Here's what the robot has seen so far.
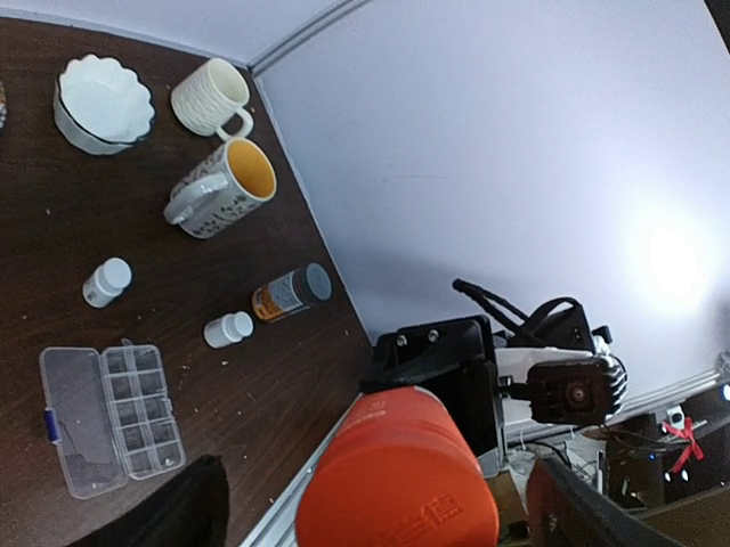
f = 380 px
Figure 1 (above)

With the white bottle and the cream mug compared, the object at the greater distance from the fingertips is the cream mug.
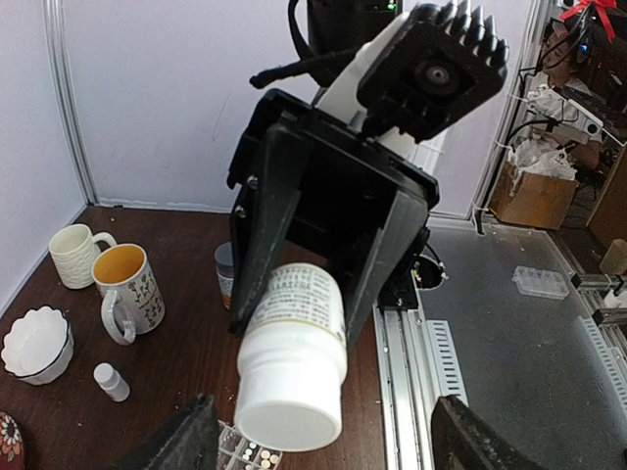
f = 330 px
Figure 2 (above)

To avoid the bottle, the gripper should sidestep right.
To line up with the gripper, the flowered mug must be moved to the right in this image.
